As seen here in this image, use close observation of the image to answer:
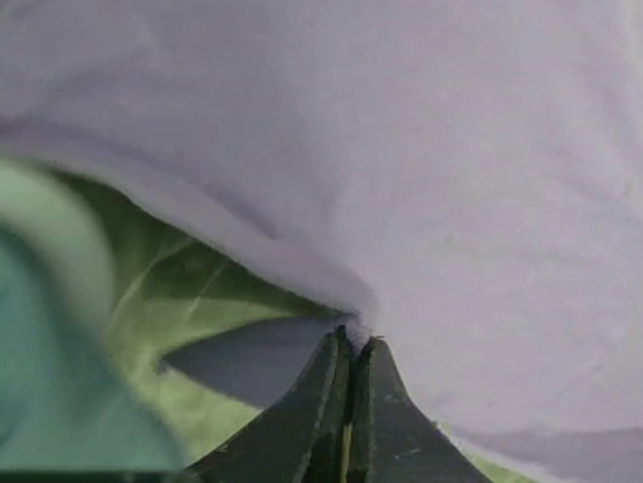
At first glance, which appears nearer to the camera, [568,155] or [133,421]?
[133,421]

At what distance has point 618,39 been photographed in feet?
1.249

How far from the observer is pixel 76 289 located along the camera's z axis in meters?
0.195

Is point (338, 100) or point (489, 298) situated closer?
point (338, 100)

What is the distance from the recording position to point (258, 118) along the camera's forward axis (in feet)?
1.027

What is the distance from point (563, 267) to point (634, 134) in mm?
90

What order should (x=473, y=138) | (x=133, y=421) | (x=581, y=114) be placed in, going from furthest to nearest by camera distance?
1. (x=581, y=114)
2. (x=473, y=138)
3. (x=133, y=421)

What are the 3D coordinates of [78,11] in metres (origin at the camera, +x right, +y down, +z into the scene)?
(-0.086, -0.082, 0.267)

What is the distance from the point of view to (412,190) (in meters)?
0.363

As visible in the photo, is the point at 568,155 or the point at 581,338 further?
the point at 581,338

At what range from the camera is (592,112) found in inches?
15.47

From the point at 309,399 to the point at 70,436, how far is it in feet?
0.361

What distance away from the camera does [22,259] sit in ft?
0.595

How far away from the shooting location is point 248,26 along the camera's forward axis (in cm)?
29.5

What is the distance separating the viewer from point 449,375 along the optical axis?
0.436 m

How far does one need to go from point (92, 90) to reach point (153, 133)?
0.028 meters

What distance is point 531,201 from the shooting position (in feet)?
1.321

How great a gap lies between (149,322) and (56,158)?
0.299ft

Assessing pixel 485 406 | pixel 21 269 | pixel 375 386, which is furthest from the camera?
pixel 485 406

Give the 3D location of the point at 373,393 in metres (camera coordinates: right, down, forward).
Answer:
(0.008, 0.023, 0.107)

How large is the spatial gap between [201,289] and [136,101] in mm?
93

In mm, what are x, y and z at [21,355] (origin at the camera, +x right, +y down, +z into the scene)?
(-75, 29, 187)

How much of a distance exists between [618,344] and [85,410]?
41.9 centimetres
